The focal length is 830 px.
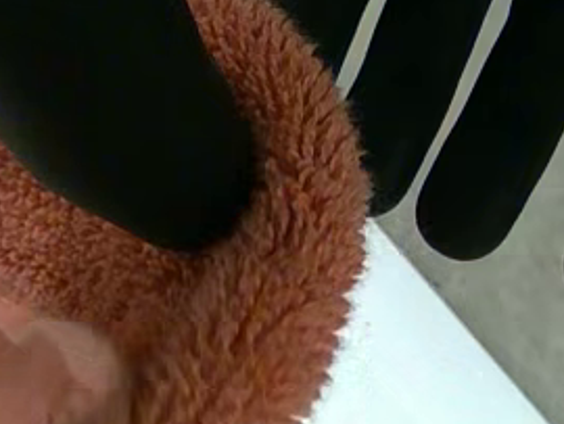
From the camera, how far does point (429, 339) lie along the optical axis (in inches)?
24.27

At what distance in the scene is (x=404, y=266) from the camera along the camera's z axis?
2.190 ft

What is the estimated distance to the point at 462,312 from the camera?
0.70 meters

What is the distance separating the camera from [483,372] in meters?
0.62

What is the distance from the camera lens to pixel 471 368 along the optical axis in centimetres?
61.7

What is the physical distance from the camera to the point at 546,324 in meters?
0.66
